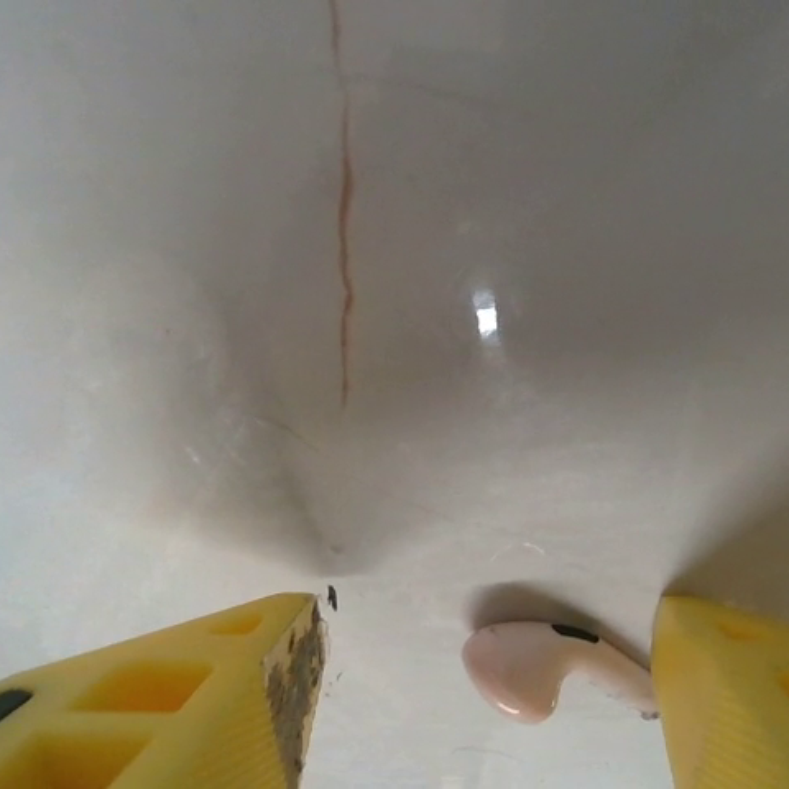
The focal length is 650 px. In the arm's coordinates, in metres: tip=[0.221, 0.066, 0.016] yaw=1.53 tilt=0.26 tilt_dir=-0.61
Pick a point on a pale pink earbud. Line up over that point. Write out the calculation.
Pale pink earbud: at (520, 661)
Spot straight below the gripper: (487, 626)
Offset right in the image ≈ 0.005 m
Offset up in the image ≈ -0.002 m
Image right, in the arm's axes = (cos(yaw), sin(yaw)) = (cos(1.53), sin(1.53)) = (0.041, 0.999)
Image up, in the arm's axes = (-sin(yaw), cos(yaw)) = (-0.999, 0.041)
Move = offset right · image right + offset up · image up = 0.005 · (0.041, 0.999) + (-0.002) · (-0.999, 0.041) = (0.002, 0.005) m
Target = tip + move = (0.221, 0.066) + (0.002, 0.005) = (0.223, 0.071) m
Distance to move = √(0.002² + 0.005²) = 0.005 m
Lined up before moving (within 0.02 m)? 0.005 < 0.02, so yes
